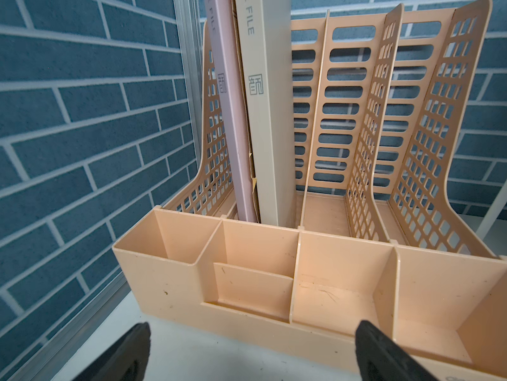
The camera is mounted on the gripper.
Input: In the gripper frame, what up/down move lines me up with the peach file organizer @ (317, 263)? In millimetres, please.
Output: It's 54 mm down in the gripper's frame.
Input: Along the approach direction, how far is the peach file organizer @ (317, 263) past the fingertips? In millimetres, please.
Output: I'd say 97 mm.
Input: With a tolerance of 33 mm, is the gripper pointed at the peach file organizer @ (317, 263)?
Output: No.
